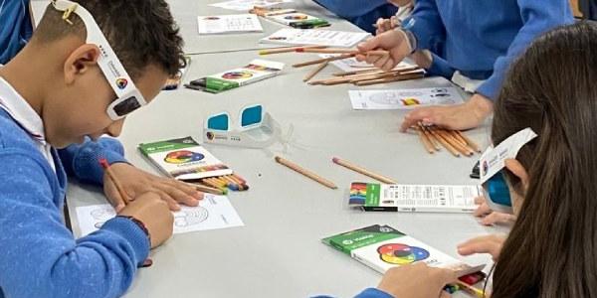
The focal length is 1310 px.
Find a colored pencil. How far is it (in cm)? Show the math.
Pixel: (289, 50)
Edge pixels: (259, 53), (326, 46)
Size in the image = √((326 − 259)² + (53 − 46)²) = 67 px
True size ≈ 12.6 cm
Depth = focal length × true size / size in the image = 1310 × 12.6 / 67 = 246.4 cm
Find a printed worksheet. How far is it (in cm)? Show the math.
Pixel: (182, 218)
Edge pixels: (77, 218), (238, 216)
Size in the image = √((238 − 77)² + (218 − 216)²) = 161 px
True size ≈ 20.5 cm
Depth = focal length × true size / size in the image = 1310 × 20.5 / 161 = 166.8 cm
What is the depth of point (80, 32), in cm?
155.6
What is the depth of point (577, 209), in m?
1.289
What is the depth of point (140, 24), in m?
1.598
